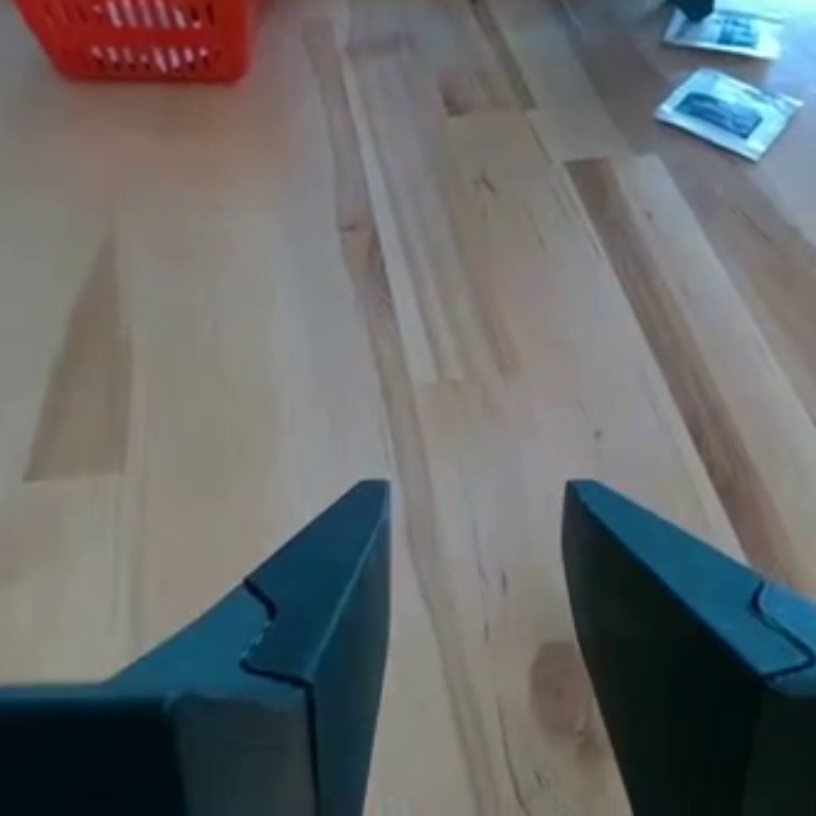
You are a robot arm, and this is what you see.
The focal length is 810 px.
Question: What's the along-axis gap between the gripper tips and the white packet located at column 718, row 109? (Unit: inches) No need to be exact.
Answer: Approx. 12 in.

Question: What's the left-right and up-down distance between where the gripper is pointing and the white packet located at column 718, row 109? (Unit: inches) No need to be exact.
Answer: Move the gripper 5 in to the right and 2 in up.

